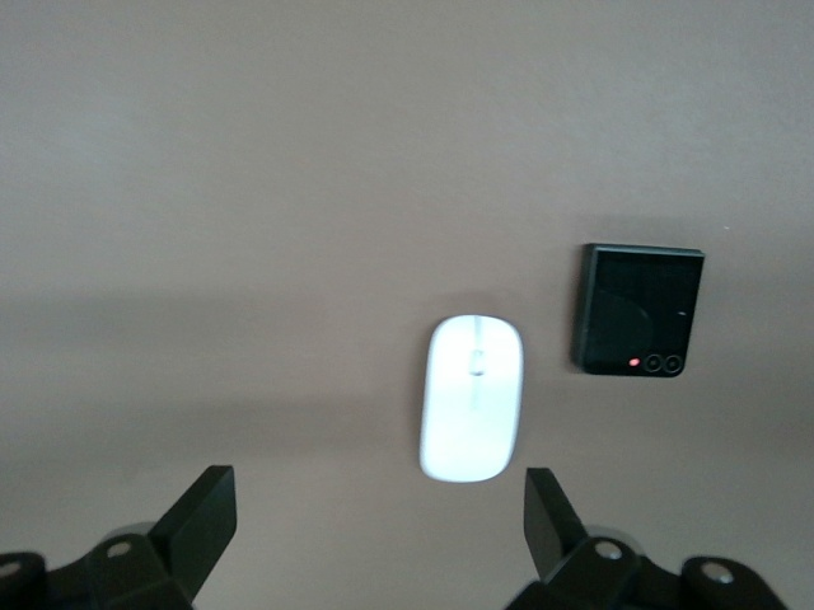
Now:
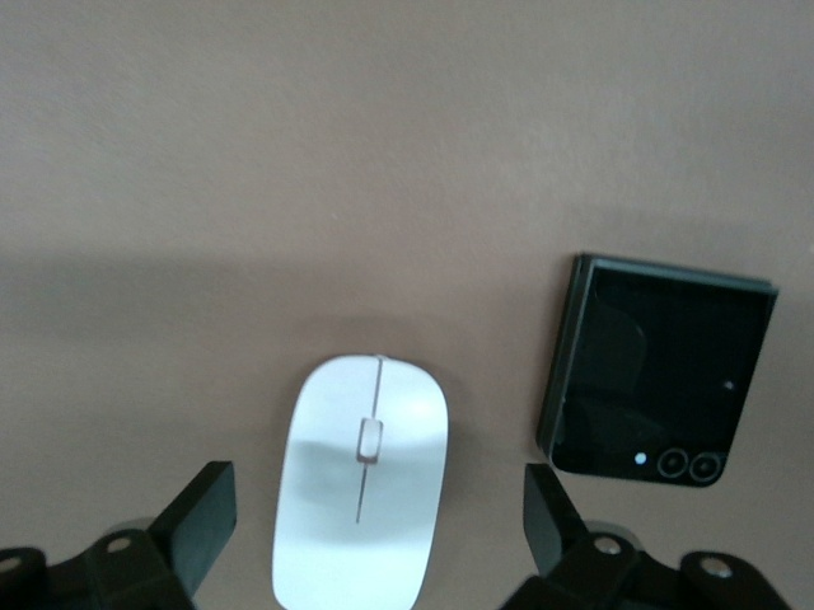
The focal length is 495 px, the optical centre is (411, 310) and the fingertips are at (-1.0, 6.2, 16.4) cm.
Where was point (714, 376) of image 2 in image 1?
[673, 309]
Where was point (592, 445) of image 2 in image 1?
[604, 356]
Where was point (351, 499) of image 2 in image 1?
[468, 399]
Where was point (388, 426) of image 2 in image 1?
[486, 354]
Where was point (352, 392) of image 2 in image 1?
[463, 336]
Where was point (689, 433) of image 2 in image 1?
[662, 344]
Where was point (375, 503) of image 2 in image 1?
[482, 401]
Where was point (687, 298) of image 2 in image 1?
[652, 264]
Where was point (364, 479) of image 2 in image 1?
[475, 385]
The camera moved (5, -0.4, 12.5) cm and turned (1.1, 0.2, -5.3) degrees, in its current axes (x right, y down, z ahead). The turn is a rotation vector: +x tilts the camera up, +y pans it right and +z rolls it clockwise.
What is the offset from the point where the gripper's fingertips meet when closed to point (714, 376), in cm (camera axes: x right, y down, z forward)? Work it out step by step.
Match in image 1: (673, 309)
Lens distortion: too large to triangulate
Depth by eye ≈ 17.9 cm
Right of the camera = (x - centre x) * depth / focal length = (714 - 411) * 17.9 / 495 = 11.0 cm
Down from the camera = (y - centre y) * depth / focal length = (376 - 310) * 17.9 / 495 = 2.4 cm
Offset = (right, down, depth) - fingertips = (11.0, 2.4, 17.9) - (-1.0, 6.2, 16.4) = (12.0, -3.8, 1.5) cm
Is that point where the fingertips would close? no
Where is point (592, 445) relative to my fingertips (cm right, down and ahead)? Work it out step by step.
Match in image 1: (604, 356)
Lens distortion: small
Corrected for the turn = (604, 356) rotated by (-1.1, -0.2, 5.3) degrees = (597, 383)
Shift in y = 383 - 445 = -62 px
Pixels from centre = 383 - 310 = 73 px
Depth = (focal length * move down - pixels from centre * move ahead) / shift = (495 * (-0.4) - 73 * 12.5) / (-62) = (-198 - 912.5) / (-62) = -1110.5 / (-62) = 17.9 cm
Right of the camera = (x - centre x) * depth / focal length = (592 - 411) * 17.9 / 495 = 6.5 cm
Down from the camera = (y - centre y) * depth / focal length = (445 - 310) * 17.9 / 495 = 4.9 cm
Offset = (right, down, depth) - fingertips = (6.5, 4.9, 17.9) - (-1.0, 6.2, 16.4) = (7.5, -1.3, 1.5) cm
Is that point where the fingertips would close? no
